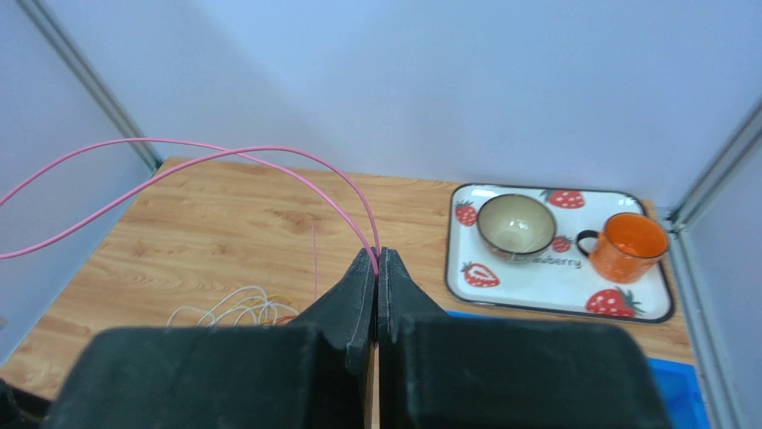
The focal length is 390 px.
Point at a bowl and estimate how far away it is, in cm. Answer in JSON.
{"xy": [517, 221], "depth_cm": 68.9}
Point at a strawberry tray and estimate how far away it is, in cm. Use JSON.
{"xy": [551, 285], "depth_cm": 64.2}
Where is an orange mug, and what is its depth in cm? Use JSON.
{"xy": [633, 239], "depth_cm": 60.9}
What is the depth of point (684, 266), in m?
0.686
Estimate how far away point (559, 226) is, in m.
0.713
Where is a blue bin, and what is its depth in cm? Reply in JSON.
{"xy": [675, 379], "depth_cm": 44.8}
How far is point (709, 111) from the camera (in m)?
0.572
